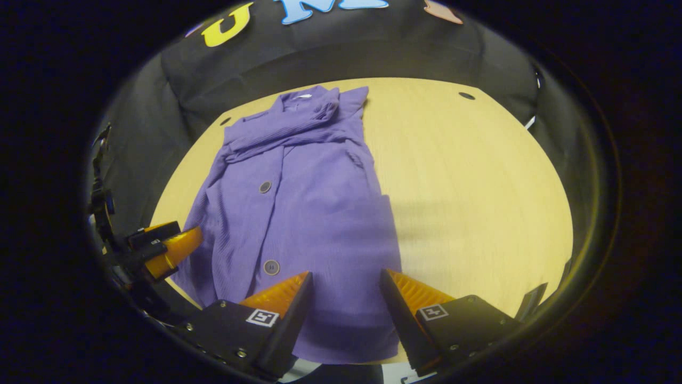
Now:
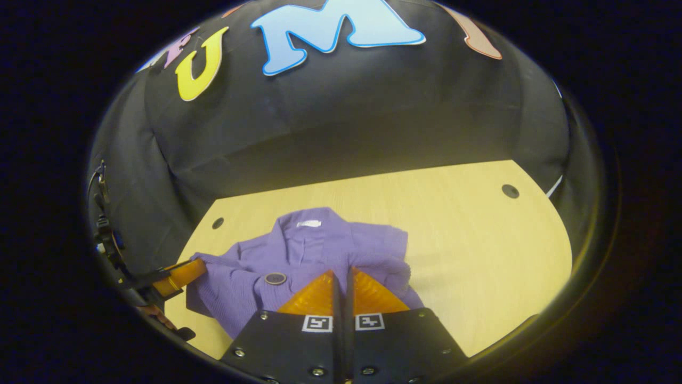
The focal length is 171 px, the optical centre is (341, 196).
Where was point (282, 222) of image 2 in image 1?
[283, 97]
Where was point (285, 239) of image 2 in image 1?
[284, 106]
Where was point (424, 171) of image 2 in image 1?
[391, 80]
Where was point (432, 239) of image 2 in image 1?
[387, 102]
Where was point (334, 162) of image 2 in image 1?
[324, 72]
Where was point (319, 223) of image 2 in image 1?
[310, 95]
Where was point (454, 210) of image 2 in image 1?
[408, 94]
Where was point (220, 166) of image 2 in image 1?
[234, 83]
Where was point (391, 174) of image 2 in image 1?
[366, 80]
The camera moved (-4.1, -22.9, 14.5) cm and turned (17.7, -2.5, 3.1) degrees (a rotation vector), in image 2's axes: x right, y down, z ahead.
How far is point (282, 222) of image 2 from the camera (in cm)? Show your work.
Match in image 1: (283, 97)
Lens distortion: too large to triangulate
Estimated depth ≈ 34.0 cm
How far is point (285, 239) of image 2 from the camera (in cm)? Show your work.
Match in image 1: (284, 106)
Lens distortion: too large to triangulate
Estimated depth ≈ 32.0 cm
